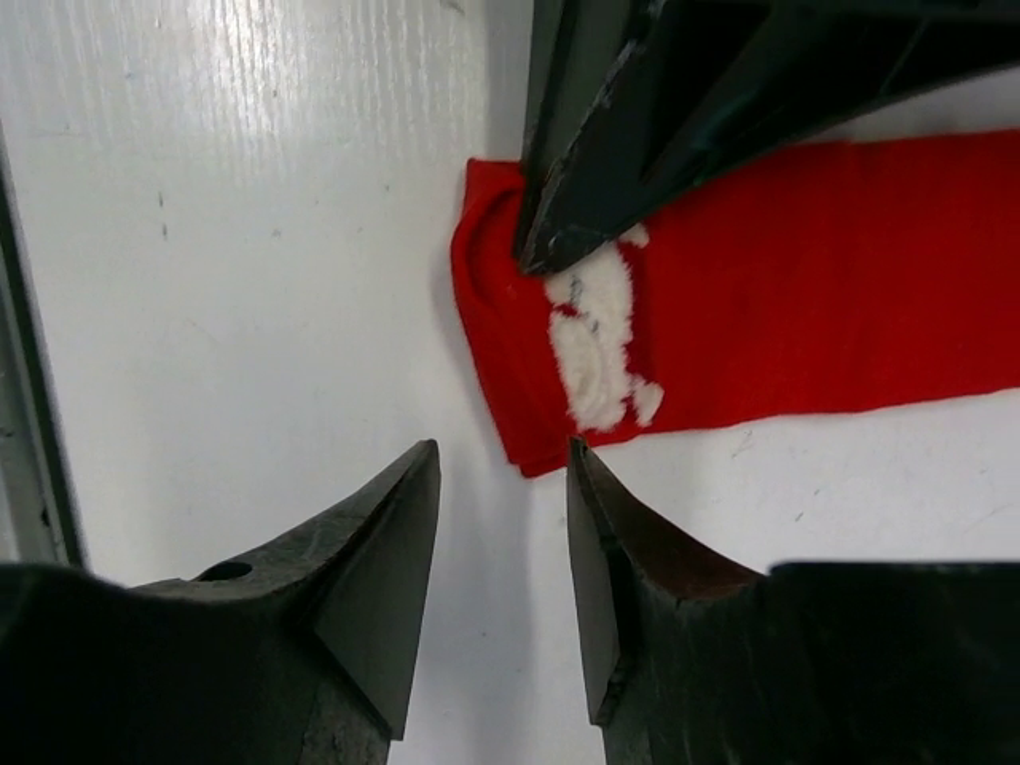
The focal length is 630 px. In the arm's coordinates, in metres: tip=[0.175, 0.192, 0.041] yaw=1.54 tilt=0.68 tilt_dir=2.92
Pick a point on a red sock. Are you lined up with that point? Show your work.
Red sock: at (834, 278)
Spot straight below the gripper: (489, 421)
Error right in the picture ~ 0.103 m
Error up in the picture ~ 0.040 m
Picture right, in the arm's axes = (cos(yaw), sin(yaw)) = (cos(1.54), sin(1.54)) = (0.031, 1.000)
Picture up, in the arm's axes = (-sin(yaw), cos(yaw)) = (-1.000, 0.031)
Move = error right * picture right + error up * picture up = 0.103 * (0.031, 1.000) + 0.040 * (-1.000, 0.031) = (-0.037, 0.104) m
Target = tip + move = (0.175, 0.192) + (-0.037, 0.104) = (0.138, 0.296) m
Distance to move = sqrt((-0.037)**2 + 0.104**2) = 0.110 m
Lined up (within 0.02 m)? 0.110 >= 0.02, so no
